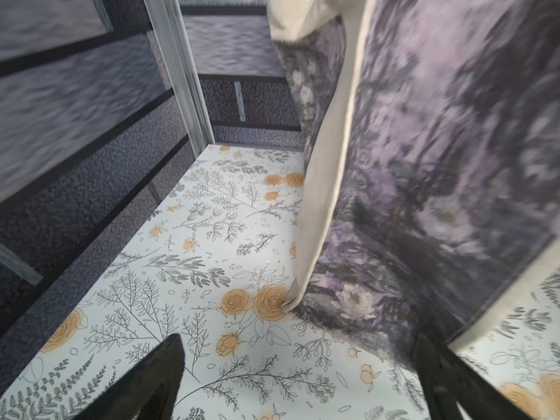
Seen from the camera, pixel x=341, y=156 lies at a depth of 6.5 inches.
Of the tote located at x=448, y=163 and pixel x=16, y=220, the more distant from the viewpoint is pixel x=16, y=220.
The z-distance from the camera to the floral table located at x=182, y=254 is 12.0 inches.
The depth of pixel x=253, y=66 is 16.5 inches.
The floral table located at x=182, y=254 and the tote located at x=448, y=163 sit about 11.5 inches from each other.
